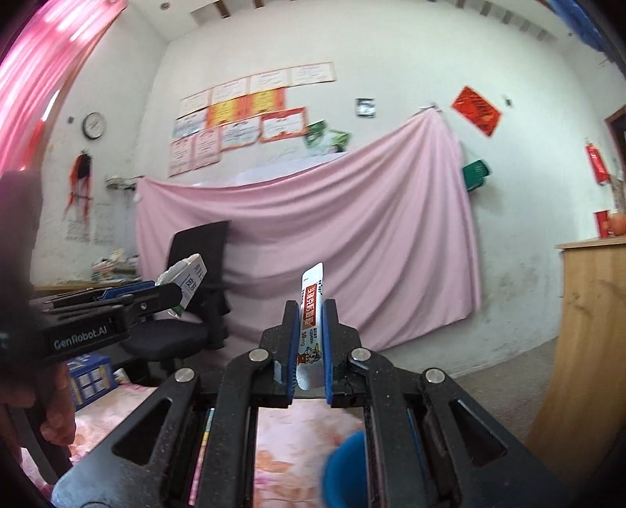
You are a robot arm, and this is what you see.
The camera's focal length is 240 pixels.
**camera to the sachet near (311, 312) distance pls
I need it in cm.**
That's 11.5cm.

**Say how much deeper pixel (110, 219) sits than pixel (151, 354). I need it in cm.**
About 57.9cm further away.

**Less than 50cm between the lens and pixel (435, 166)? Return a boolean.**
false

**Find the distance between pixel (349, 349) and the camera. I need it in cm.**
Close to 7.9cm.

**How far apart, point to point, are the sachet near (311, 312) and pixel (349, 349) in cm?**
~3.8cm

**Which is closer to the camera if you compare pixel (165, 344) and pixel (187, 94)?**
Pixel (165, 344) is nearer the lens.

